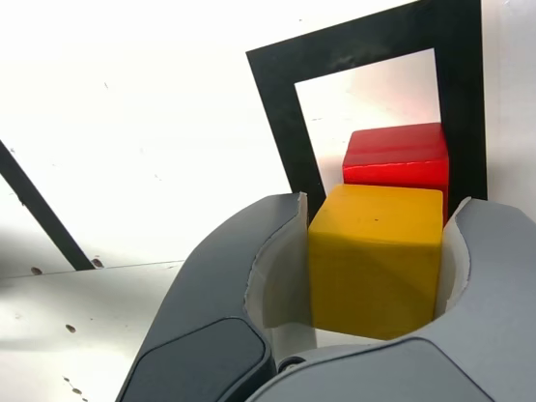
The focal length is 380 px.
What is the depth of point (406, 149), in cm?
15.0
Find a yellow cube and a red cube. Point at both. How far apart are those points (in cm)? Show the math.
Yellow cube: pixel (378, 258), depth ≈ 11.3 cm
Red cube: pixel (399, 162), depth ≈ 14.2 cm
Difference across the image ≈ 3.7 cm
Depth difference = 14.2 − 11.3 = 2.9 cm
Distance = √(difference across the image² + depth difference²) = √(3.7² + 2.9²) = 4.7 cm
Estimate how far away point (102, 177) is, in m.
0.23
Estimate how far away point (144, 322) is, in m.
0.31
